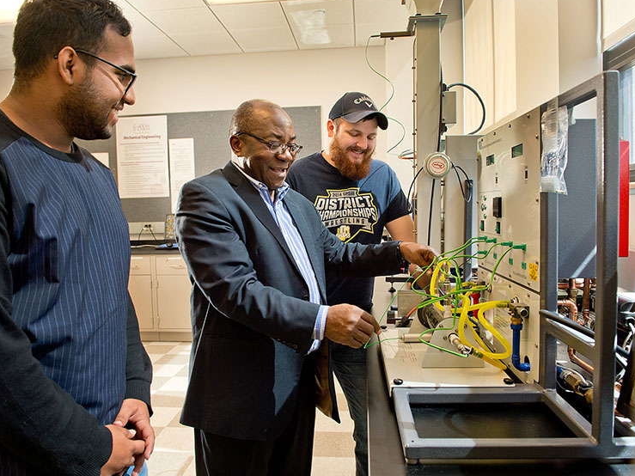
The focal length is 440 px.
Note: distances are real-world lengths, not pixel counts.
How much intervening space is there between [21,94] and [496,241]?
124 cm

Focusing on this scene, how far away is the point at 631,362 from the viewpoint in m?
0.71

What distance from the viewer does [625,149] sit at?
89 centimetres

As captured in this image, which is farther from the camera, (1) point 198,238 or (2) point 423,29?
(2) point 423,29

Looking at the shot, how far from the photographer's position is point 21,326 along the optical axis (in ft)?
2.48

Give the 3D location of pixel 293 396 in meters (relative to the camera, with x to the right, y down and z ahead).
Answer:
(-0.07, 0.48, 1.32)

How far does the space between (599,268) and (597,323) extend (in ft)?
0.32

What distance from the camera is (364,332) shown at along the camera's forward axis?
3.68ft

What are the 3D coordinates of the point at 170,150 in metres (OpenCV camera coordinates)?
(-1.55, -0.92, 4.56)

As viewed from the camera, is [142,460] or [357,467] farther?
[357,467]

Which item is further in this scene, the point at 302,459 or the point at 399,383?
the point at 302,459

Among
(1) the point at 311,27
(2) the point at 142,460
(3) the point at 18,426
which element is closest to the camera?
(3) the point at 18,426

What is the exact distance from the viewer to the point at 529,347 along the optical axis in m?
1.08

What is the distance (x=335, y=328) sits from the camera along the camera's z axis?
3.71 feet

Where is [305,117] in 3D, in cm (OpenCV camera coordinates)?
(-12, -123, 442)

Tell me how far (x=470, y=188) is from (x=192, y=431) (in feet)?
6.88

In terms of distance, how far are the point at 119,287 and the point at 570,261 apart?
3.66 feet

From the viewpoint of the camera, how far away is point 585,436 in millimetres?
811

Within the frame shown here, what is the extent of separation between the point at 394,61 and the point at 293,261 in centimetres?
343

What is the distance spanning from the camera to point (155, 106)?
15.1 ft

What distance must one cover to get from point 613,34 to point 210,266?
2276 mm

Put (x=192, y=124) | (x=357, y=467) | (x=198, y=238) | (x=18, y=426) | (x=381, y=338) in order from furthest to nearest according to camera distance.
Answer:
(x=192, y=124), (x=357, y=467), (x=381, y=338), (x=198, y=238), (x=18, y=426)

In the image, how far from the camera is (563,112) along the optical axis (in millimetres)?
951
